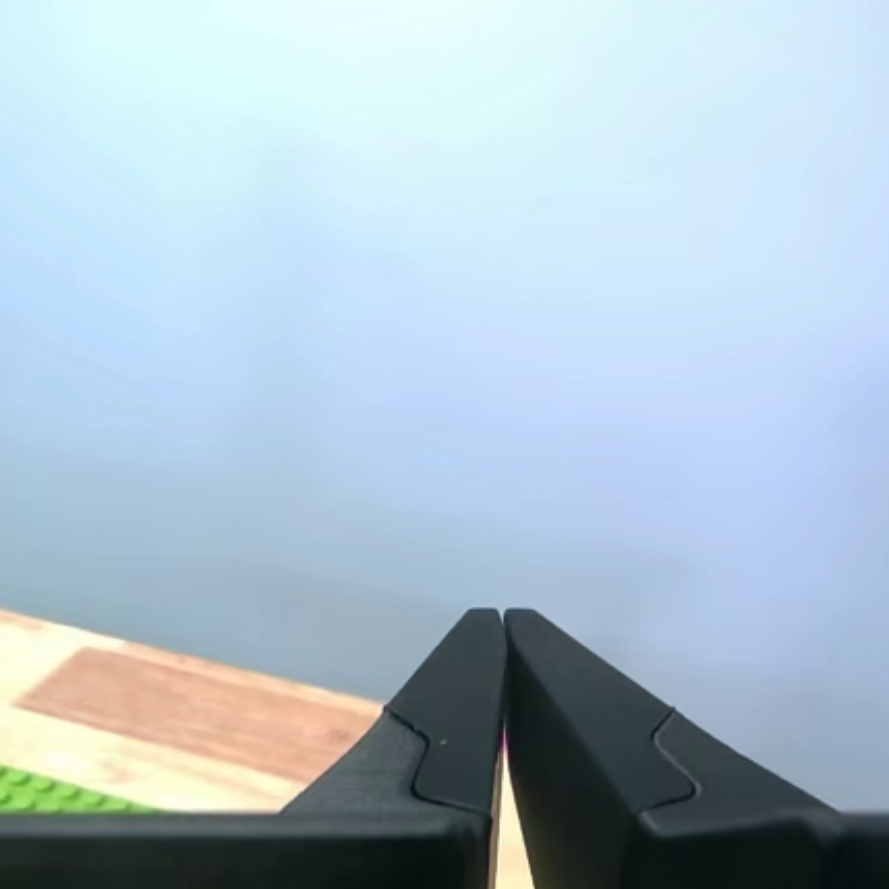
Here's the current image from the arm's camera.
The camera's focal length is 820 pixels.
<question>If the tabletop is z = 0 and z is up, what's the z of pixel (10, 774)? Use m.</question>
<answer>0.000</answer>
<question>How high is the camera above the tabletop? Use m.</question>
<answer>0.343</answer>
